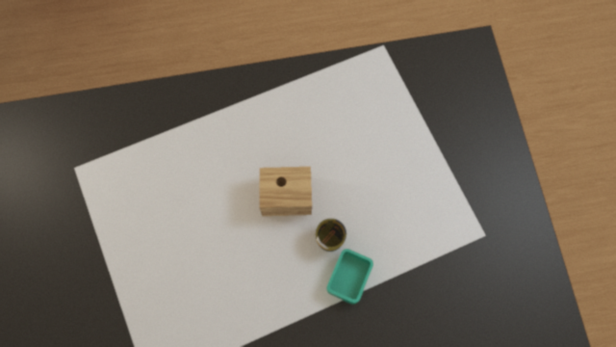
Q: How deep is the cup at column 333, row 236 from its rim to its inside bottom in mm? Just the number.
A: 37
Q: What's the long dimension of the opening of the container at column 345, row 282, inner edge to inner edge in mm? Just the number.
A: 65
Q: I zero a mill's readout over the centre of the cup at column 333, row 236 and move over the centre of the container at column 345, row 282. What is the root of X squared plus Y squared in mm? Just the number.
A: 70
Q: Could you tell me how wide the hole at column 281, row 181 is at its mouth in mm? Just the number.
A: 17
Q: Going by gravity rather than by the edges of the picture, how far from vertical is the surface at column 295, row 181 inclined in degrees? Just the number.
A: 90
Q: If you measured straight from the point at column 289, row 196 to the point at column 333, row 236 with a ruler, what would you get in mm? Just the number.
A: 104
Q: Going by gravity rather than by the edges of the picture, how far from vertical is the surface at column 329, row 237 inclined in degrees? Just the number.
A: 90
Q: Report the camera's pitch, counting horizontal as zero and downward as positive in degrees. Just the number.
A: 73
